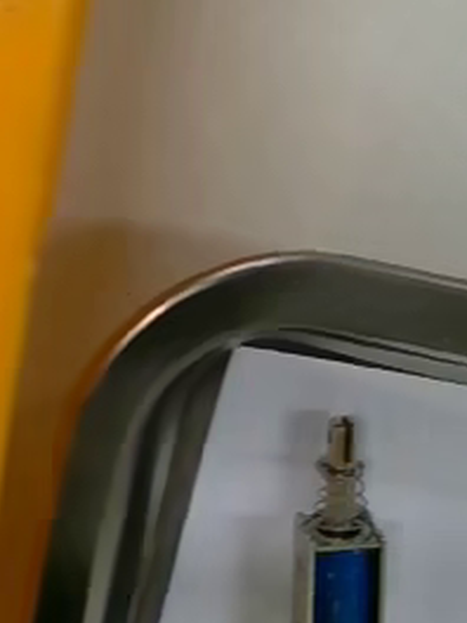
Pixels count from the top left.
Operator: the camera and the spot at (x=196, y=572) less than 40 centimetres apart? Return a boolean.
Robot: true
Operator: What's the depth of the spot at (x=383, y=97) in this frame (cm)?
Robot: 17.1 centimetres
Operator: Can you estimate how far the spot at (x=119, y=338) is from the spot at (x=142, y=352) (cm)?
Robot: 0.4 centimetres
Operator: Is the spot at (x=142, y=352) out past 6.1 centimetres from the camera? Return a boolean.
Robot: true
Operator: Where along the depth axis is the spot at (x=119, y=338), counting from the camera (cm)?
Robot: 14.4 centimetres
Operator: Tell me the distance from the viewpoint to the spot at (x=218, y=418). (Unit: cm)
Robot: 17.9 centimetres
